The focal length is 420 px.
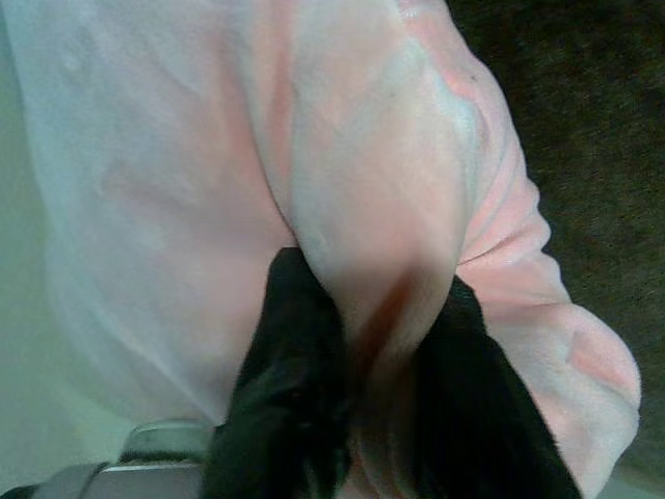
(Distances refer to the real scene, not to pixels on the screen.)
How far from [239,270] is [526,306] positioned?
0.07m

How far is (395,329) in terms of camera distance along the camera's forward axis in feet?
0.21

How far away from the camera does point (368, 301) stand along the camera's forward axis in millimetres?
63

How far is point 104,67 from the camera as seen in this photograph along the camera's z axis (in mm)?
101

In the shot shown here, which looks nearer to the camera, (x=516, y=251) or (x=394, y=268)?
(x=394, y=268)

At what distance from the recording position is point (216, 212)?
0.322 feet

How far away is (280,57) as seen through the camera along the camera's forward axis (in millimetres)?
71

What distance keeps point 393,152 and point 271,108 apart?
25 millimetres

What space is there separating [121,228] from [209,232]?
31 mm

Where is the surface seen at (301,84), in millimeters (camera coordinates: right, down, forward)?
(-6, -27, 69)

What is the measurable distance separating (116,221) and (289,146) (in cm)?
6.7

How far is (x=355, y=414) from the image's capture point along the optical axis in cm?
6.7

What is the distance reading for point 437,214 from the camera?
6.3 cm

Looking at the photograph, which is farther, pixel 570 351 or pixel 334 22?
pixel 570 351

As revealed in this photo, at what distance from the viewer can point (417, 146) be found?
63mm

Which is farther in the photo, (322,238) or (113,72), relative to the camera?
(113,72)

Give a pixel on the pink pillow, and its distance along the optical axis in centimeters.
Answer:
(209, 156), 9.4 centimeters

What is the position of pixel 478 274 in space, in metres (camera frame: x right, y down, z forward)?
(0.039, 0.007, 0.115)
